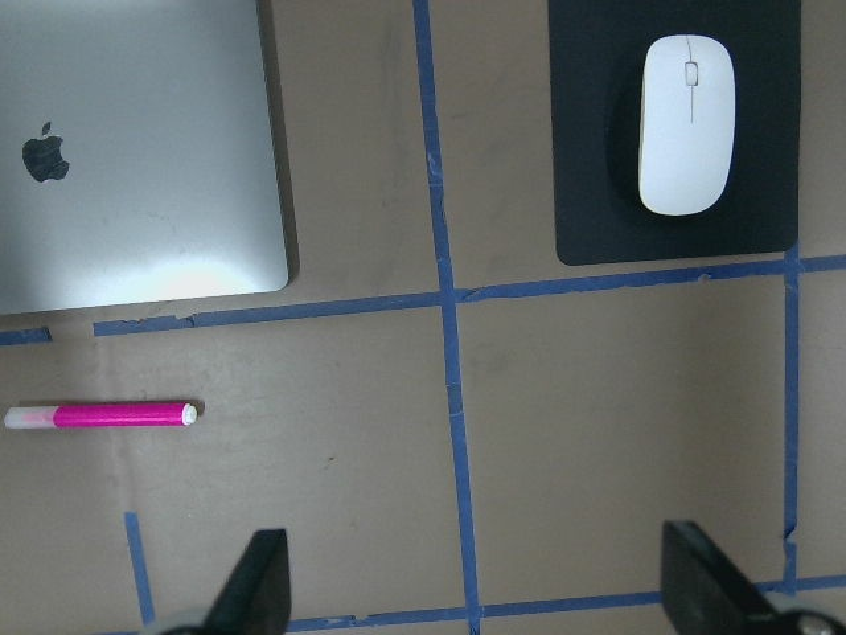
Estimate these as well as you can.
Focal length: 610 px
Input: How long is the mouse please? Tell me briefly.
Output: Around 112mm, longest side.
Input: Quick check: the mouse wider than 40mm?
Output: Yes
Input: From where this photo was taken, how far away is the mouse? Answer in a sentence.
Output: It's 386mm away.
